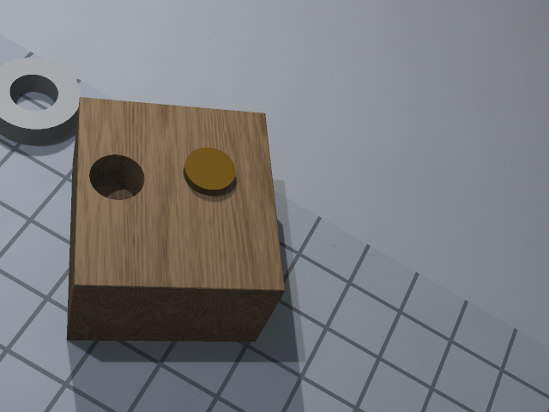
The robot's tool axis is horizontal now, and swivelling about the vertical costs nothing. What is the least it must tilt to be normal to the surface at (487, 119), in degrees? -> 90°
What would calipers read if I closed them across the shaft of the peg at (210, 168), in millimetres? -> 31 millimetres
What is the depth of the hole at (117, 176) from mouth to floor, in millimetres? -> 33 millimetres
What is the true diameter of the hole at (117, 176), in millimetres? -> 32 millimetres
